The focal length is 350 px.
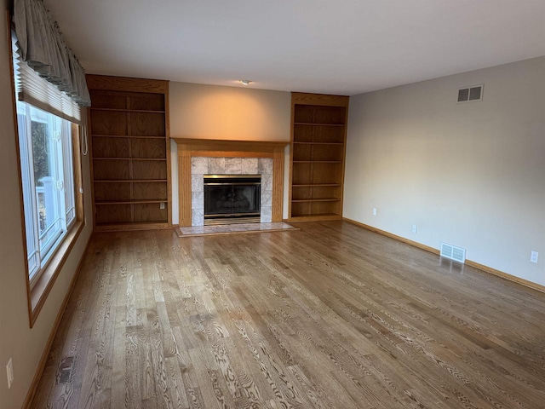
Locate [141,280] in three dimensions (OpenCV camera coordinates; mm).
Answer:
(-1354, 789, 3625)

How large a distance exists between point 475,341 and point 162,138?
5061mm

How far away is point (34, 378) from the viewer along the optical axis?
78.9 inches

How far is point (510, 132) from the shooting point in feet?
12.9

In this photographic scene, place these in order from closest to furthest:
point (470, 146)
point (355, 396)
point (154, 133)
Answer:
point (355, 396) → point (470, 146) → point (154, 133)

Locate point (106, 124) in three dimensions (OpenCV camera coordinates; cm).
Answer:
(-268, -128, 563)

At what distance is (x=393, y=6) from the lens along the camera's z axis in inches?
95.9

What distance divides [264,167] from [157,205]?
2.02 m

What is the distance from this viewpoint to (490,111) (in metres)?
4.14

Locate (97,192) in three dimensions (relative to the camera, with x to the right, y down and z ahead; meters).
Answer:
(-2.86, -0.19, 5.71)

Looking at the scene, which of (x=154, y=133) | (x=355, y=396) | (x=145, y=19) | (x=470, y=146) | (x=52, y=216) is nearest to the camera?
(x=355, y=396)

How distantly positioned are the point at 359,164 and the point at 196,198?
307 centimetres

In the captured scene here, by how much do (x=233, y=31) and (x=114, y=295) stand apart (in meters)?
2.62

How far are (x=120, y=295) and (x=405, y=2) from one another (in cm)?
333

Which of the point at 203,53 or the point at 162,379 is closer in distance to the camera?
the point at 162,379

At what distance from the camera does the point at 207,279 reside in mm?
3725

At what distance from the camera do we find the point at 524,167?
3.80 m

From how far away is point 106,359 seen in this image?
2.29 metres

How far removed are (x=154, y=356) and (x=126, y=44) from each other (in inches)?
117

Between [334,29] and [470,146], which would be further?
[470,146]

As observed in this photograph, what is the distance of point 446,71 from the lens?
14.3 feet

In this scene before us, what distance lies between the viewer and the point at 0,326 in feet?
4.94

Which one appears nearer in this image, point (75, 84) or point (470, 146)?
point (75, 84)
